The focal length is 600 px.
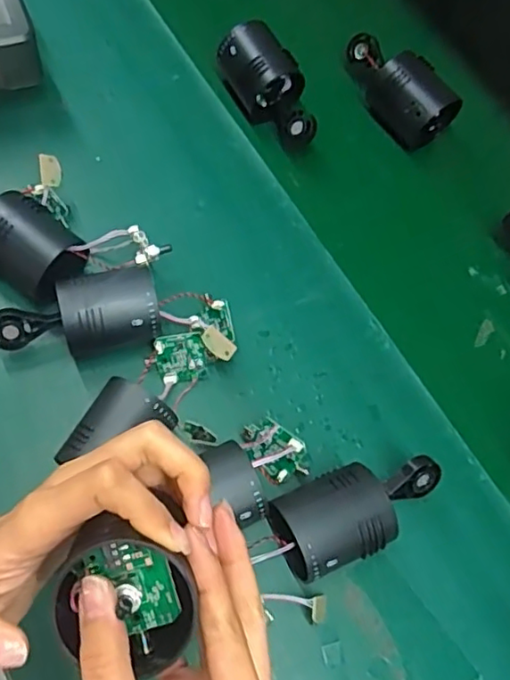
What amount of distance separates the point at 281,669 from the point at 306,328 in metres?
0.240

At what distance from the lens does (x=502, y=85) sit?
3.088 ft

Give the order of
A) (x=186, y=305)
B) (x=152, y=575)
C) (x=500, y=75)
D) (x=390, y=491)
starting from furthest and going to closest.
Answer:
1. (x=500, y=75)
2. (x=186, y=305)
3. (x=390, y=491)
4. (x=152, y=575)

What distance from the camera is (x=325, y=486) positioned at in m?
0.388

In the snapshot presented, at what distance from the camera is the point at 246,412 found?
0.445 meters

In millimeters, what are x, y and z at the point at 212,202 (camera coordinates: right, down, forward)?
(-36, -115, 508)

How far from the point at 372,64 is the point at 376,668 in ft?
1.675

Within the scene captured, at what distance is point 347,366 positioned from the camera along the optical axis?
46.9cm

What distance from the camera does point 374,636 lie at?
0.399 m

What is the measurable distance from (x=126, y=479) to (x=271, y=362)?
0.836ft

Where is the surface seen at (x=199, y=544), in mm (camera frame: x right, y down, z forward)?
(-22, 79, 230)

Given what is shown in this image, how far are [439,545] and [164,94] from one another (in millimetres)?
434

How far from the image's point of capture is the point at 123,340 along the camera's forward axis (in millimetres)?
415

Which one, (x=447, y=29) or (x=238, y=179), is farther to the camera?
(x=447, y=29)

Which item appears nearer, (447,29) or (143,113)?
(143,113)

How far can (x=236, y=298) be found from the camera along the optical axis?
1.552 feet

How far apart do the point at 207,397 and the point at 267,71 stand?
28.5cm

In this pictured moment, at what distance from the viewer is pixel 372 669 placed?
0.391 meters

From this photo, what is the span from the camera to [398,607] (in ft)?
1.340

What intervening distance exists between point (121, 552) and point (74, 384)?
22.2cm

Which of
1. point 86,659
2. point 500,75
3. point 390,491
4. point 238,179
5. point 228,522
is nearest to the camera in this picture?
point 86,659

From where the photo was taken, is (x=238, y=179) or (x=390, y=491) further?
(x=238, y=179)

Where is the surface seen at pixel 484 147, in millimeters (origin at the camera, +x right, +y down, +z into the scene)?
(355, -300, 979)
